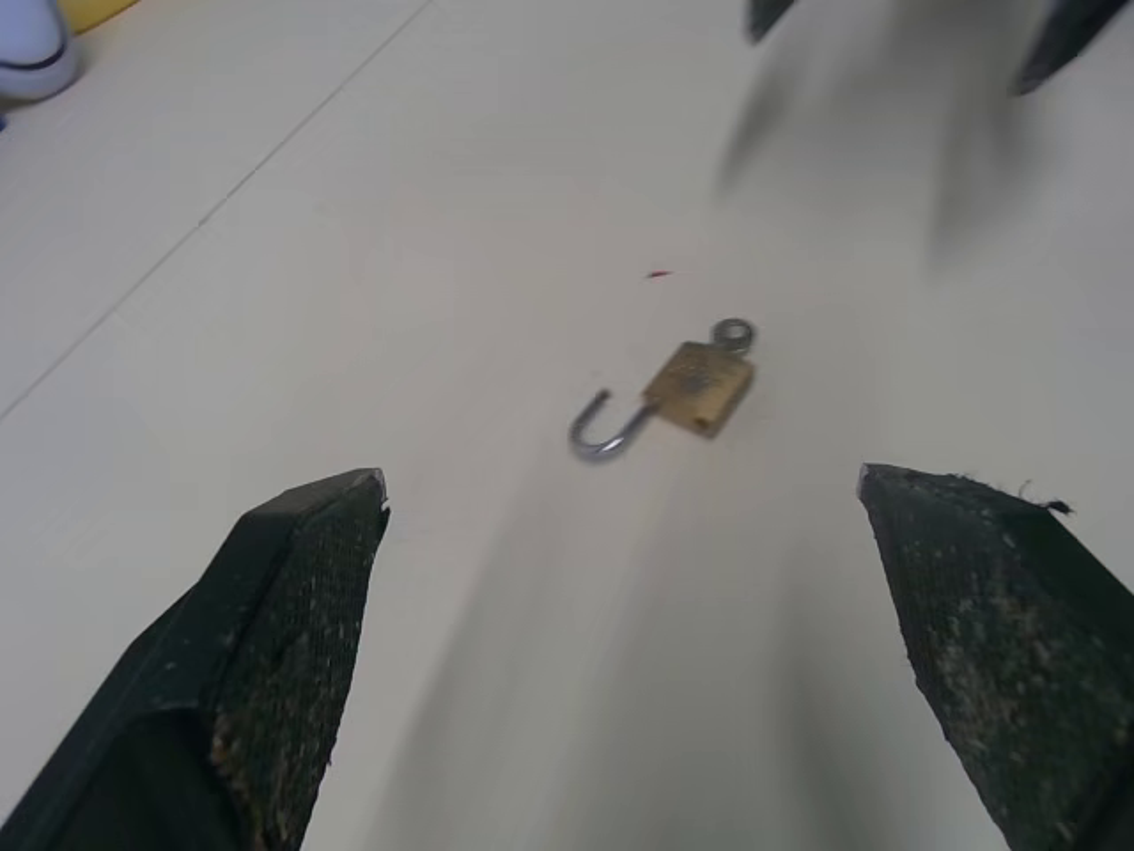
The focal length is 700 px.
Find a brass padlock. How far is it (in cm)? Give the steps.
Pixel: (702, 382)
Edge pixels: (583, 457), (747, 361)
Size in pixels = √((747 − 583)² + (457 − 361)²) = 190 px
True size ≈ 5.2 cm
Depth = focal length × true size ÷ size in pixels = 700 × 5.2 ÷ 190 = 19.2 cm
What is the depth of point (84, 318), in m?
0.30
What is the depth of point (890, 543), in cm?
9.4
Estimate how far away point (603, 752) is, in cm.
14.5
